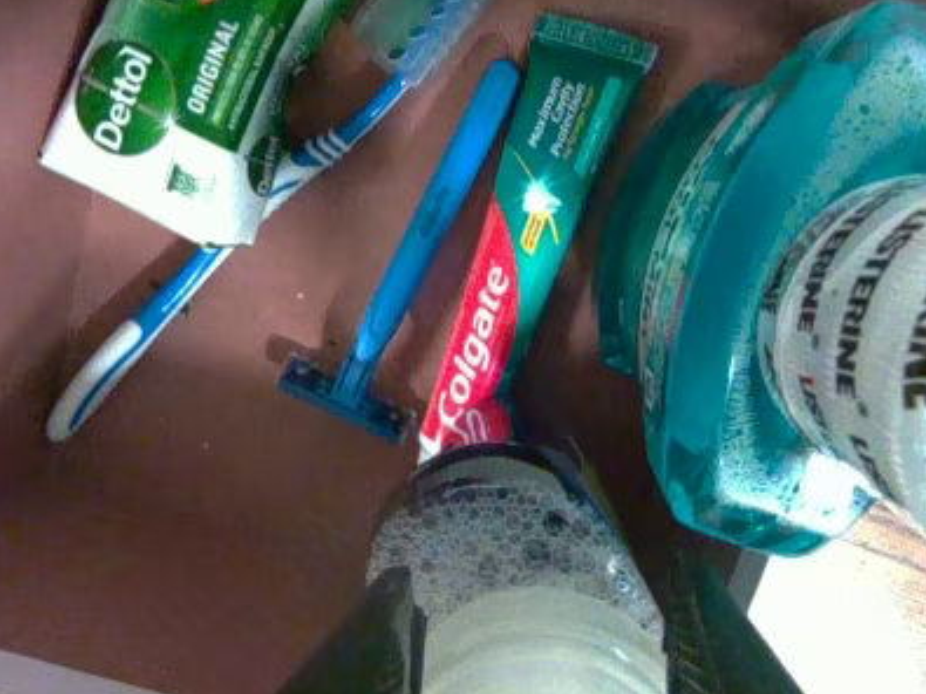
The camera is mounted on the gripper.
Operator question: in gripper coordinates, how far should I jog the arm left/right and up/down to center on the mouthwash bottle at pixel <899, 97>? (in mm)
Right: 48 millimetres, up: 59 millimetres
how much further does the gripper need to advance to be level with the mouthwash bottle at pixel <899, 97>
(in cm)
~2.5 centimetres
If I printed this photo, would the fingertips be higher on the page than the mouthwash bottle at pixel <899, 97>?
No
